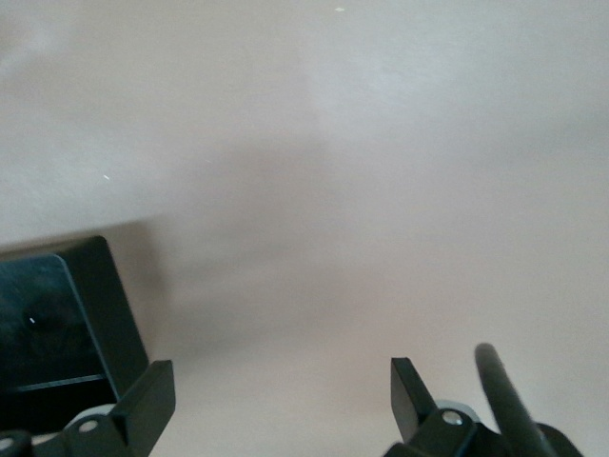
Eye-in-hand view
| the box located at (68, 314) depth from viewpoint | 0.508 m. |
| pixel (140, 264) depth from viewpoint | 0.516 m. |
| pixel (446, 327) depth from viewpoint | 0.532 m. |
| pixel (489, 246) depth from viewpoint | 0.496 m. |
